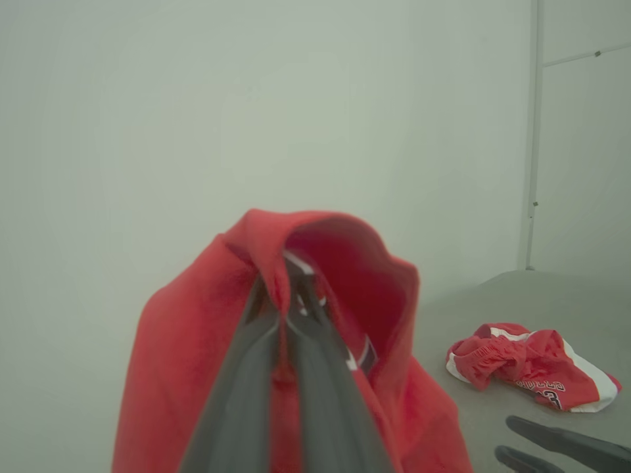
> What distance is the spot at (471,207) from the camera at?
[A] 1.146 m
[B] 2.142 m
[A] 1.146 m
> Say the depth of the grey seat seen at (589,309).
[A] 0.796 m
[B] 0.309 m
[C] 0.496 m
[A] 0.796 m
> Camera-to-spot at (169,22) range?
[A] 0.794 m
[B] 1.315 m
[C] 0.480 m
[C] 0.480 m
